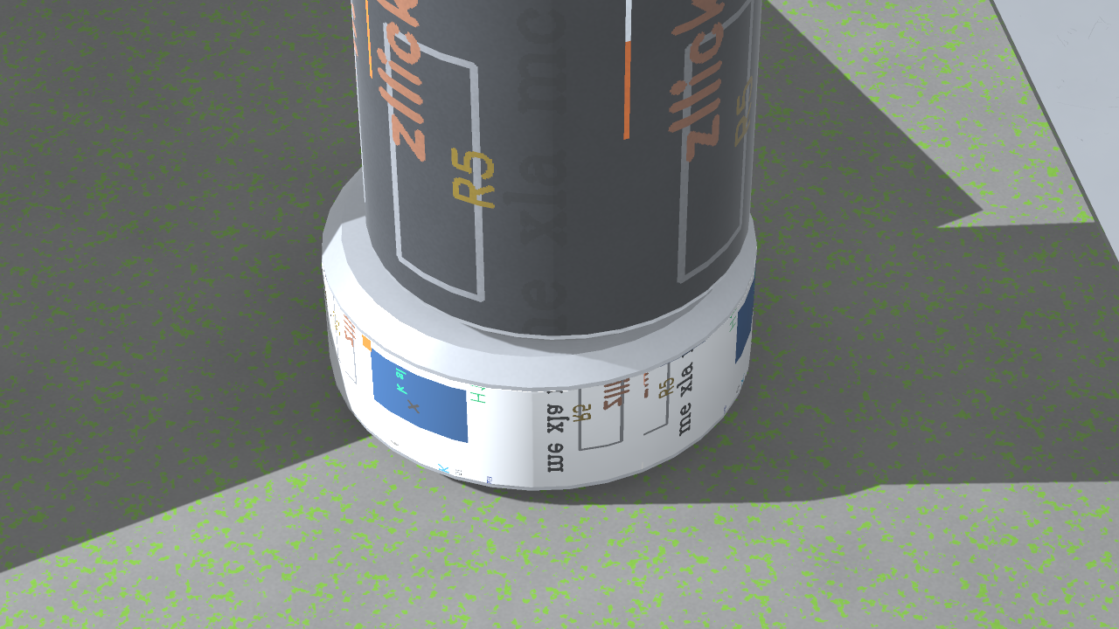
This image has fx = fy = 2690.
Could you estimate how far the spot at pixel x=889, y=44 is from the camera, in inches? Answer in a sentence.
That's 24.7 in.
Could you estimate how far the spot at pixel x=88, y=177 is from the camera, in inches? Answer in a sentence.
That's 23.3 in.
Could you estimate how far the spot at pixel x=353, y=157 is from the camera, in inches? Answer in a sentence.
That's 23.5 in.
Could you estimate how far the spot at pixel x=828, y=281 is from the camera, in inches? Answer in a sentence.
That's 22.2 in.
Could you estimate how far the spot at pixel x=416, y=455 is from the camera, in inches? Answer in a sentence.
That's 20.4 in.
